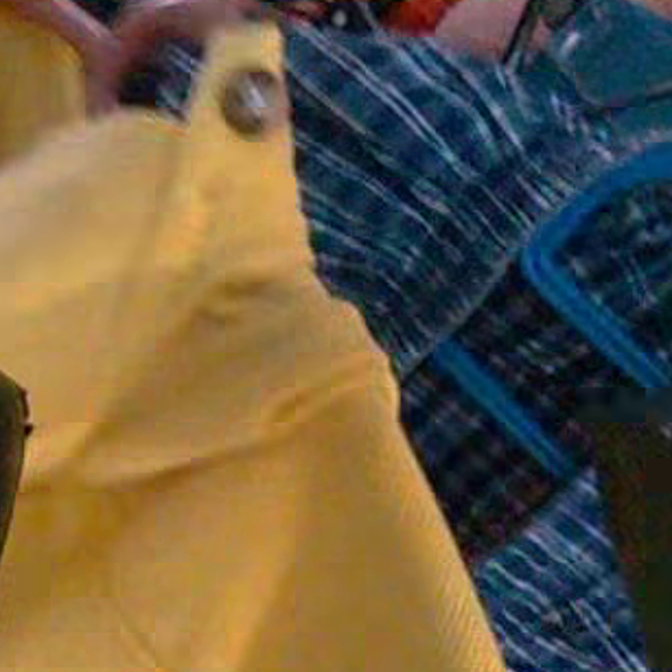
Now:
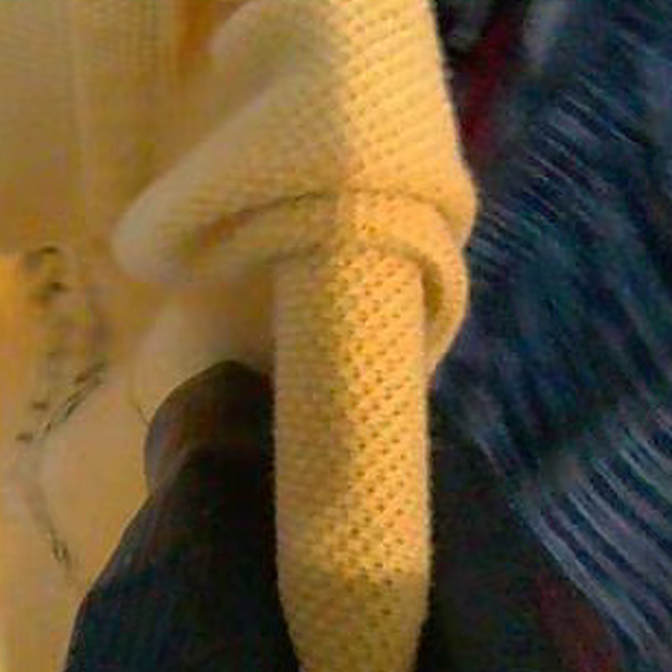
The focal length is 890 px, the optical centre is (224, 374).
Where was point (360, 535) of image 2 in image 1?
moved
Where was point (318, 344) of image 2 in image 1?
moved
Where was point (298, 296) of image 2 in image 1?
moved
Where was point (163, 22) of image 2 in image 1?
moved
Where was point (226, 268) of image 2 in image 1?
moved
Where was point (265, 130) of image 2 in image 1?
moved
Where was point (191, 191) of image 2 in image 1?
moved
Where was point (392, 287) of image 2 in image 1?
moved
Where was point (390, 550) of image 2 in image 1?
moved
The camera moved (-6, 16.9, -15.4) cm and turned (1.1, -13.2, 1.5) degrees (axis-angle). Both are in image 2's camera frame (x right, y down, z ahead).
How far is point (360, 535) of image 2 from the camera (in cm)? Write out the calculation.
Same point in image 1: it moved, so can't triangulate
Estimated depth: about 5.8 cm
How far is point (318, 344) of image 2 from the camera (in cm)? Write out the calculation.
Same point in image 1: it moved, so can't triangulate
Estimated depth: about 6.0 cm
